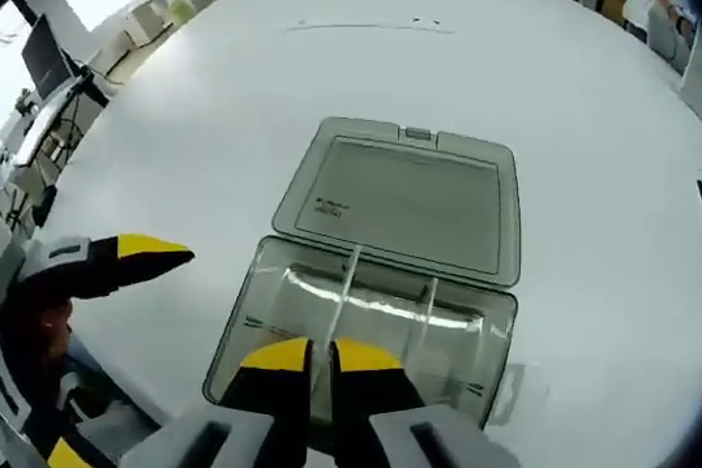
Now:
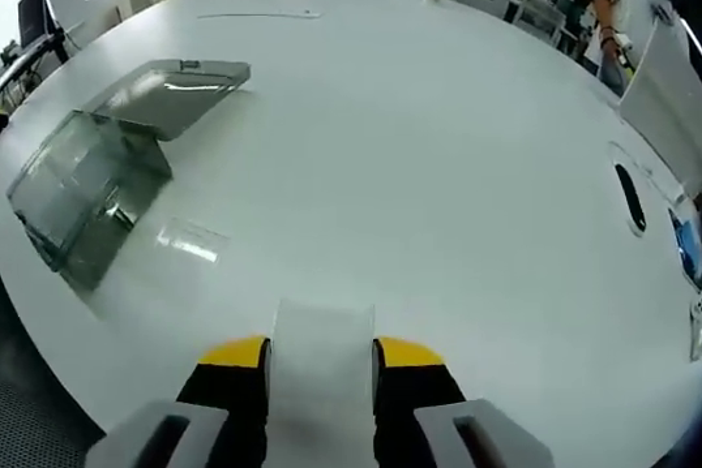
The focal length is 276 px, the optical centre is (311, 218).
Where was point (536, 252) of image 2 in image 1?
[671, 295]
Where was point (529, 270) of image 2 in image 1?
out of view
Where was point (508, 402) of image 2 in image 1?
out of view
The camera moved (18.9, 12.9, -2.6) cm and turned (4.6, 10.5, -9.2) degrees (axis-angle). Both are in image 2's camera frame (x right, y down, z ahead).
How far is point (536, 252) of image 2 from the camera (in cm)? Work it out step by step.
Same point in image 1: (671, 295)
Lens distortion: too large to triangulate
Depth by eye ~ 15.7 cm
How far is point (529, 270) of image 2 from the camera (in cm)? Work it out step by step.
Same point in image 1: out of view, so can't triangulate
Depth by eye ~ 15.0 cm
